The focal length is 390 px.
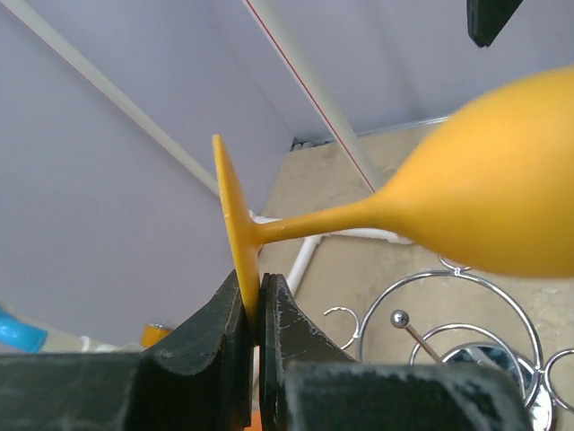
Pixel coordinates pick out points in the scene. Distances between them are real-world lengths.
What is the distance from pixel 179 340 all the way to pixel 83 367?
2.09 inches

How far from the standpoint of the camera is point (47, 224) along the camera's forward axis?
0.57 m

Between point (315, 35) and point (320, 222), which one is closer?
point (320, 222)

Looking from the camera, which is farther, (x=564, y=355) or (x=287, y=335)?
(x=564, y=355)

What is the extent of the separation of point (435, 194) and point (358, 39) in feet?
2.41

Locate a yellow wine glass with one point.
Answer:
[541, 197]

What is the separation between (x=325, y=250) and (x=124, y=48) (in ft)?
1.72

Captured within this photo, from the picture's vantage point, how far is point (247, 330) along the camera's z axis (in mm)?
116

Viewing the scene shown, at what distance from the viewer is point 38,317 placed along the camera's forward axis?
0.55 meters

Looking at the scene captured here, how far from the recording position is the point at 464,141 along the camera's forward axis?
13.2 cm

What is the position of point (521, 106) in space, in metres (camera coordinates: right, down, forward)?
(0.077, -0.036, 0.127)

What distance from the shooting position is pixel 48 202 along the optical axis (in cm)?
57.6

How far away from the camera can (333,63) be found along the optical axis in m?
0.84

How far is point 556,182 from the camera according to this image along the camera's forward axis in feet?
0.38

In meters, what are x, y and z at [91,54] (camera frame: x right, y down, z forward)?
(-0.325, -0.267, 0.631)

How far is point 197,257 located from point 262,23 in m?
0.51

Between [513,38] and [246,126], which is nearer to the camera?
[513,38]

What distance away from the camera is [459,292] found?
0.58 m
